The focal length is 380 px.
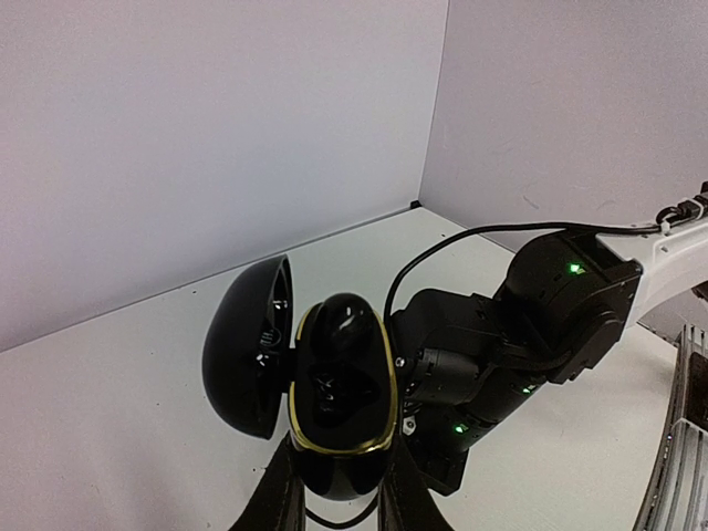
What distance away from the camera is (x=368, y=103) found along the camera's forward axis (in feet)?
2.34

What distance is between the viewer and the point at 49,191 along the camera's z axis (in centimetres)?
38.9

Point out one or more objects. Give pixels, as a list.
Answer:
- charging case [343, 387]

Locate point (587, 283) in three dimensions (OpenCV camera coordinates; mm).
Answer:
(146, 15, 193)

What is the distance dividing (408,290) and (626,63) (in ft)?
2.02

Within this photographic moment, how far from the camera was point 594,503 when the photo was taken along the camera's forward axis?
0.976 feet

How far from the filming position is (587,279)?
0.20 meters

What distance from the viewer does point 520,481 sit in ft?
1.10

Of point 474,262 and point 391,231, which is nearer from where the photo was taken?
point 474,262

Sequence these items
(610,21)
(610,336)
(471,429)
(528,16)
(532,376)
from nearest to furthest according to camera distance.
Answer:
(610,336) → (532,376) → (471,429) → (610,21) → (528,16)

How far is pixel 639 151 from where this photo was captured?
1.808 ft

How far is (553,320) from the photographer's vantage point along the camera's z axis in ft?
0.67

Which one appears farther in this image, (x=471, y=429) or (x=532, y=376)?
(x=471, y=429)

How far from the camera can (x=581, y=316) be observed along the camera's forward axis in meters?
0.19

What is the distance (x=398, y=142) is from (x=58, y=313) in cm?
77.3

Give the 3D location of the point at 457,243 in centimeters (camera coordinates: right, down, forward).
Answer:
(25.1, -3.3, 80.2)

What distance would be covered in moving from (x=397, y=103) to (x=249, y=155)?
37.3 centimetres

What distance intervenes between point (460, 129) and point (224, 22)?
0.60m
